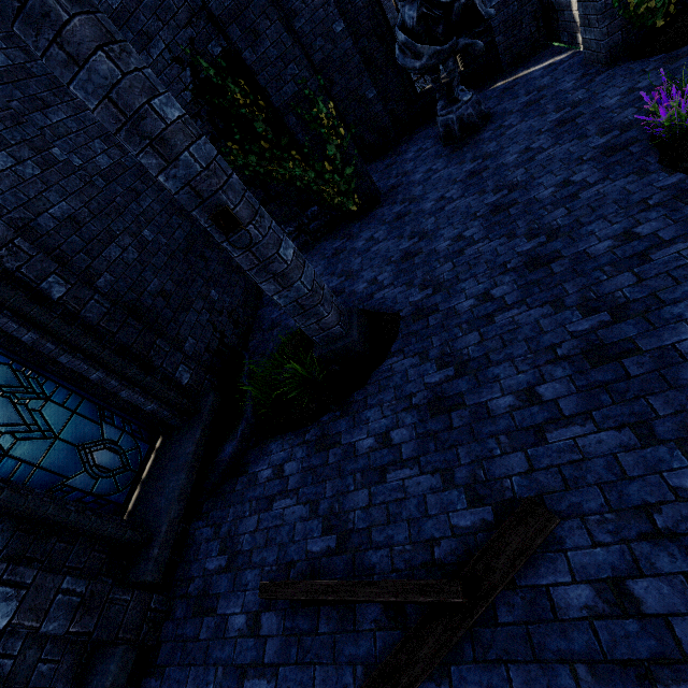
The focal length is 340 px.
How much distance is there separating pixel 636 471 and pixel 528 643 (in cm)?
136

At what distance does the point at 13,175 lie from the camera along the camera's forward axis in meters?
4.38

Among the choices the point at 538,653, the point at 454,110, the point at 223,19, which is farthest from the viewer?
the point at 454,110

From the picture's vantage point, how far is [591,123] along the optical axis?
522 centimetres

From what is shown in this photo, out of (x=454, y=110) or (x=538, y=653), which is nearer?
(x=538, y=653)

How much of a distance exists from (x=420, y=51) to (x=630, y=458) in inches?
298

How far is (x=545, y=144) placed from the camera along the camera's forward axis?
18.2 feet

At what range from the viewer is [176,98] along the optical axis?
6.68 metres

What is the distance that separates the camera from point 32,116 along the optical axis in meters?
4.91

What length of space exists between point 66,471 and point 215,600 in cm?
227

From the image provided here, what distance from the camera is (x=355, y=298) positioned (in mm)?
5871

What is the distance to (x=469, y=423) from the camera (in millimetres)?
3322

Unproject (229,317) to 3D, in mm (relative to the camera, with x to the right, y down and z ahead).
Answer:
(-2300, -529, 6910)

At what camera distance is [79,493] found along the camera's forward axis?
4.03 metres

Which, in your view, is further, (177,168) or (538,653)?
(177,168)

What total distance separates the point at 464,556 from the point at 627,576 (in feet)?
3.27

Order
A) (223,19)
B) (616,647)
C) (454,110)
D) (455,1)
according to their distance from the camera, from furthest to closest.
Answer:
(454,110) > (455,1) > (223,19) > (616,647)

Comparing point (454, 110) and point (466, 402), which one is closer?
point (466, 402)

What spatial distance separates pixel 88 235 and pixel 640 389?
669cm

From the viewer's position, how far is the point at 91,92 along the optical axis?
2688mm

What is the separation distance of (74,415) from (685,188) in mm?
7415

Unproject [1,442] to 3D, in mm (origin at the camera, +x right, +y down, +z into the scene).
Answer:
(-3612, 1038, 3629)

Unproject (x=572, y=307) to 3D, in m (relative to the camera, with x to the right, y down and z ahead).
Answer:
(2.31, -0.36, 3.47)
